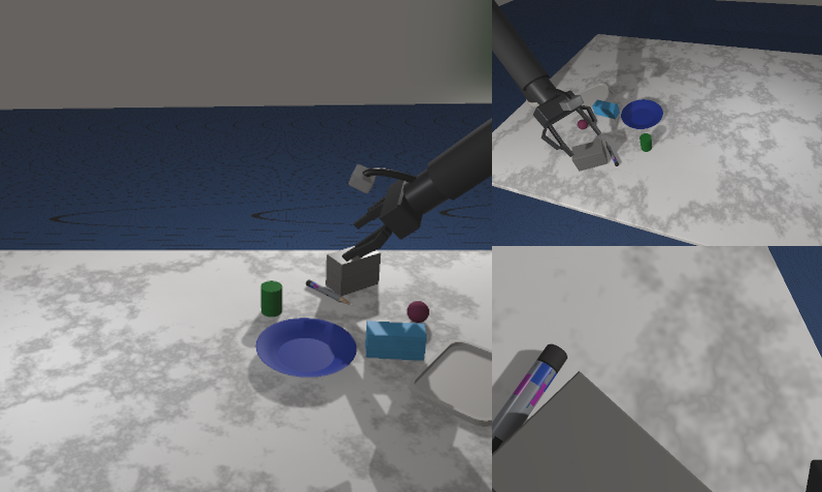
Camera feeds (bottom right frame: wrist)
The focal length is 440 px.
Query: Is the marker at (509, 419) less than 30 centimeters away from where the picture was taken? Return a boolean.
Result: true
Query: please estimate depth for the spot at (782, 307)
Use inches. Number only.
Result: 11.1
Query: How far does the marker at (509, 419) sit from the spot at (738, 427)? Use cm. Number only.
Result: 12.1
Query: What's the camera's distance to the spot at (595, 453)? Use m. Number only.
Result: 0.154
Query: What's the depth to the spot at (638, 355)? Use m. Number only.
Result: 0.249
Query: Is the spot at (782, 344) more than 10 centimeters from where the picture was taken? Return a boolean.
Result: true
